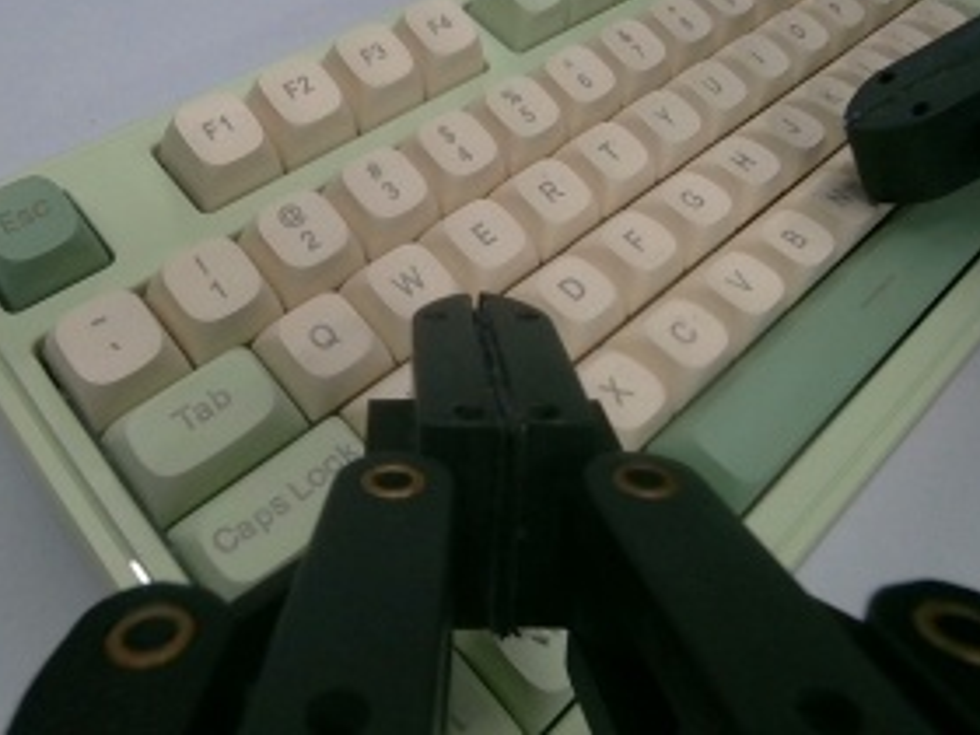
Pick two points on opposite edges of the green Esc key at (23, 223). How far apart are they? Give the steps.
Physical size ≈ 1.9 cm
Endpoints: (4, 188), (60, 289)
Size in pixels = √((60 − 4)² + (289 − 188)²) = 115 px
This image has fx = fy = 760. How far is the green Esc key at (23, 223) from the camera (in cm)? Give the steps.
Depth = focal length × physical size ÷ size in pixels = 760 × 1.9 ÷ 115 = 12.6 cm
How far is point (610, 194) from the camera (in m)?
0.16
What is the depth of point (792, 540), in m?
0.12
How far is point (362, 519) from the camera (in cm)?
6.6
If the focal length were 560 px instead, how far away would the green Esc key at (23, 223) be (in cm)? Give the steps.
Depth = focal length × physical size ÷ size in pixels = 560 × 1.9 ÷ 115 = 9.3 cm
